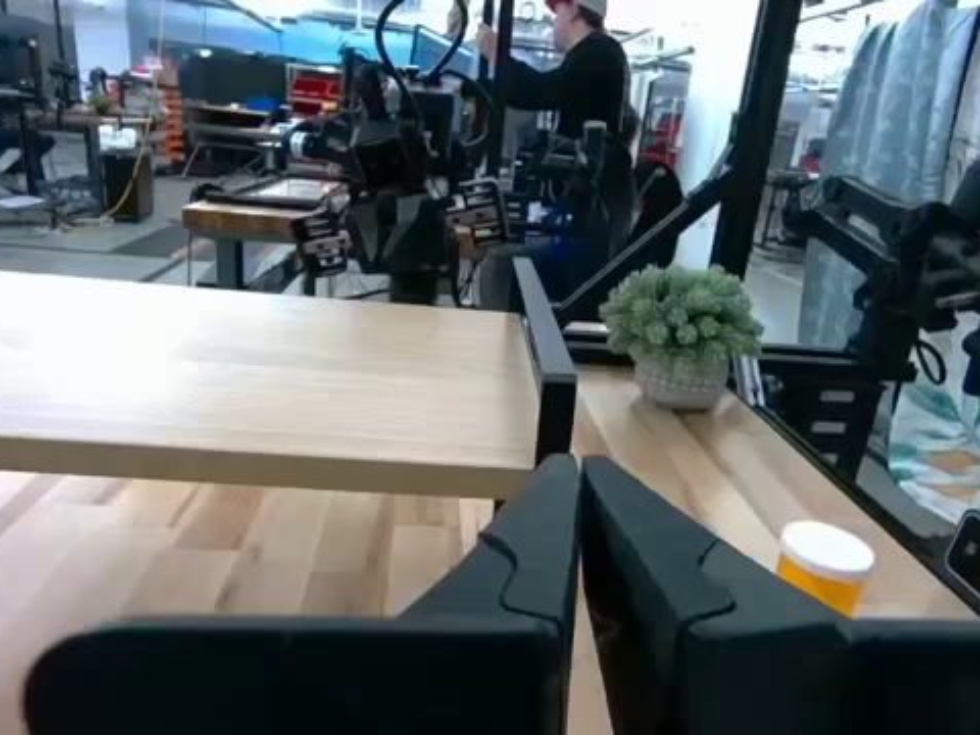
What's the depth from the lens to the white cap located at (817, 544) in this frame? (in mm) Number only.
369

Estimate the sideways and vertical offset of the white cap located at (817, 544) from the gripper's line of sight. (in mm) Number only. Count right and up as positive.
+151, -160

